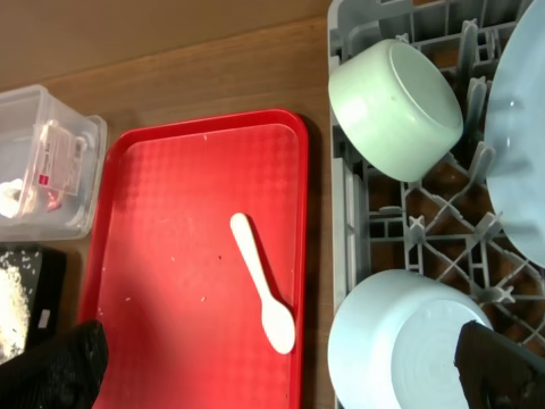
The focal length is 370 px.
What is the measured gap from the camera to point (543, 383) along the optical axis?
6.4 centimetres

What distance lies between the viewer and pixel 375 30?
363mm

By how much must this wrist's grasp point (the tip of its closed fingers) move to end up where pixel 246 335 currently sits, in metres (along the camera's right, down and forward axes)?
(-0.029, 0.105, 0.297)

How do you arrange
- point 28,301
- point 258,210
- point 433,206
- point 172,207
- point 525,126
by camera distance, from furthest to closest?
point 28,301
point 172,207
point 258,210
point 433,206
point 525,126

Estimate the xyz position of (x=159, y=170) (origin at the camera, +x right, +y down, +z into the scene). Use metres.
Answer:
(-0.150, -0.045, 0.494)

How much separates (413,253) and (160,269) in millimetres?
295

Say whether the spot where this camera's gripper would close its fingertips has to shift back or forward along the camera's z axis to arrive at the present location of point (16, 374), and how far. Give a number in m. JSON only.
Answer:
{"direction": "back", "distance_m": 0.029}

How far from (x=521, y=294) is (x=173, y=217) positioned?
377 mm

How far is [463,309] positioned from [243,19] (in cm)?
42.4

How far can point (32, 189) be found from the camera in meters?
0.444

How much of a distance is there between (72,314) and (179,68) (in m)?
0.370

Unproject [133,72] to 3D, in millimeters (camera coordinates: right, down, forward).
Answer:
(-213, -203, 567)

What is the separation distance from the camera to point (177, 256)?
45.1cm

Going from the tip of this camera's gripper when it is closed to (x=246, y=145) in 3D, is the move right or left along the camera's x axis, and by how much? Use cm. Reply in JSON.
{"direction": "left", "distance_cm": 3.3}

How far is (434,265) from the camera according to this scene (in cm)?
32.7

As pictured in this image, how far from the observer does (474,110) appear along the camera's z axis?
0.978 feet

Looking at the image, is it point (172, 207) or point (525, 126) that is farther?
point (172, 207)

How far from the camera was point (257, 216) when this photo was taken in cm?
42.1

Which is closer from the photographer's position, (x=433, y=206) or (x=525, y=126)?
(x=525, y=126)

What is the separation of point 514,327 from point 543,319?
0.85 inches

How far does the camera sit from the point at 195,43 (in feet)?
1.735

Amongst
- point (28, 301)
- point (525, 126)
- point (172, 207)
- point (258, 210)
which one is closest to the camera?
point (525, 126)

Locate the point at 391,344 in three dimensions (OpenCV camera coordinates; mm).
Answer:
(71, 84, 218)

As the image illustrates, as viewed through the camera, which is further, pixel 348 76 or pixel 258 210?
pixel 258 210

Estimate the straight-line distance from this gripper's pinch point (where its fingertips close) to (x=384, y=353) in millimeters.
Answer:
149

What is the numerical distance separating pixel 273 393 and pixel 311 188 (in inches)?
8.48

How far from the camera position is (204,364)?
0.404m
